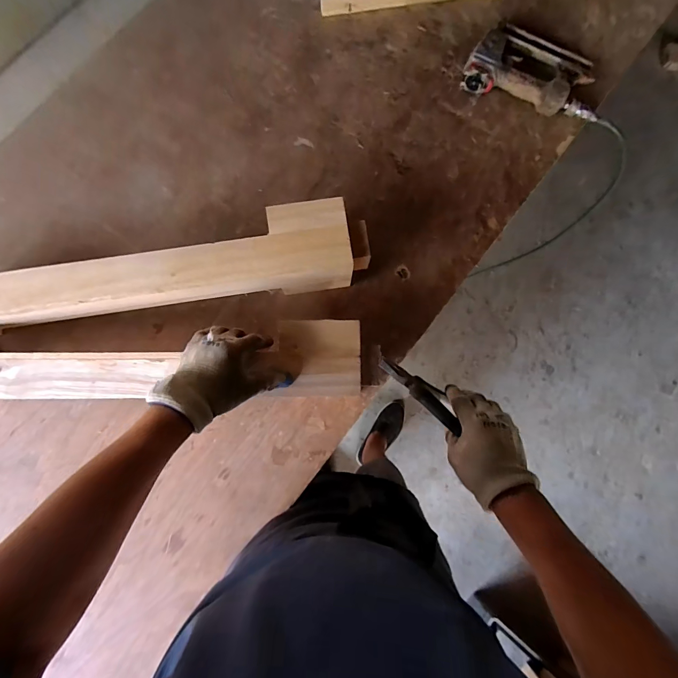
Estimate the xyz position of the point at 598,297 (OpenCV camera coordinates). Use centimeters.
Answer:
(98.4, -15.9, 130.7)

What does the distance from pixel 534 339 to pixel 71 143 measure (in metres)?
1.473

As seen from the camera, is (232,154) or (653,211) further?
(653,211)

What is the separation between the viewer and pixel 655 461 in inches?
48.58

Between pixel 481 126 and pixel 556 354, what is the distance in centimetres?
97.4

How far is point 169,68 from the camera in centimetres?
65.8

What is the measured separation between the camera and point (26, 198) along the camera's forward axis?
2.050ft

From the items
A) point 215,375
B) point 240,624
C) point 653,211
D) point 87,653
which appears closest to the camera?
point 240,624

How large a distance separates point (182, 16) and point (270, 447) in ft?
2.728

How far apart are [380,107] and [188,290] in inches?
20.04

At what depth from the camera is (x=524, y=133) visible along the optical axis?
660 millimetres

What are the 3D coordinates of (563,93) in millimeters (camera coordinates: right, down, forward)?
(404, -440, 618)

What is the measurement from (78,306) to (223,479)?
0.341 meters

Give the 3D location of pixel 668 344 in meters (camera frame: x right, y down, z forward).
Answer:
(1.215, 0.019, 1.269)

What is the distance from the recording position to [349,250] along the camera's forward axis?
0.515 meters

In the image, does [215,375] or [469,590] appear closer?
[215,375]

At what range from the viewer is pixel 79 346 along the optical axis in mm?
598

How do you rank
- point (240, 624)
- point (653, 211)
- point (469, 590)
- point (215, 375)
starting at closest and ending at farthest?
point (240, 624)
point (215, 375)
point (469, 590)
point (653, 211)

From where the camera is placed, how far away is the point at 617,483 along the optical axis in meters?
1.237

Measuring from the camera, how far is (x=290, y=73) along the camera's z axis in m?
0.665

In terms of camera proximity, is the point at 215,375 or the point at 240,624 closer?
the point at 240,624

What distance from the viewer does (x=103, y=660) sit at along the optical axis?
1.745 feet

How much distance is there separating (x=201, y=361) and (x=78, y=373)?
0.656ft
